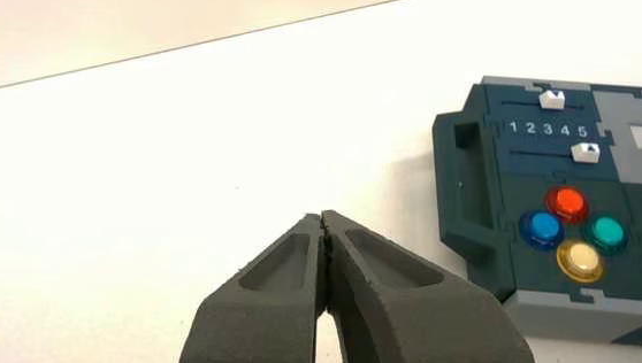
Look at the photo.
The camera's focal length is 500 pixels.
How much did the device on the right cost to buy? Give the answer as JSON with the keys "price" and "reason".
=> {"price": null, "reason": "The photo doesn't show what the device cost."}
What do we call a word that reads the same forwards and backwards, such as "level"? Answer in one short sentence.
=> Such a word is called a palindrome.
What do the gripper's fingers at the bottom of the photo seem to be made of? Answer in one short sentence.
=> They seem to be made of dark plastic or rubber.
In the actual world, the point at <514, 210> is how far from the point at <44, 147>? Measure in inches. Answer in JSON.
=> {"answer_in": 18.1}
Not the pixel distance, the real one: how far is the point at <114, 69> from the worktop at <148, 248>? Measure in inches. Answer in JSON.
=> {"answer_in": 9.4}
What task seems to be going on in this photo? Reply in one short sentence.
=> A gripper seems to be positioned near a panel of controls, perhaps to operate it.
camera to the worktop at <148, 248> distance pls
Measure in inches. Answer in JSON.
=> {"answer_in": 17.9}
